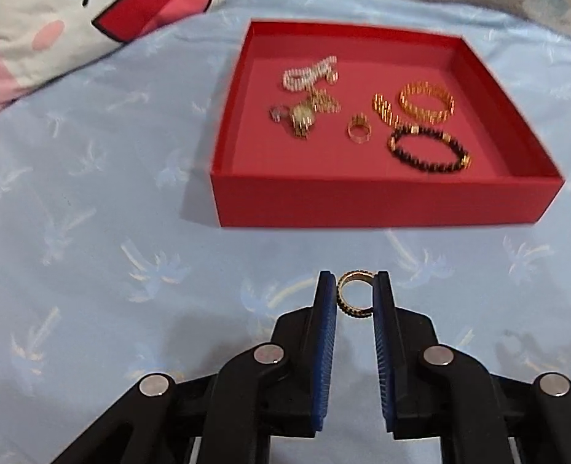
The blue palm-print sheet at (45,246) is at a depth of nine inches.
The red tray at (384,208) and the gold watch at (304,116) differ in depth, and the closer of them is the red tray.
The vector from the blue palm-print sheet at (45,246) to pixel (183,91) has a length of eight inches.
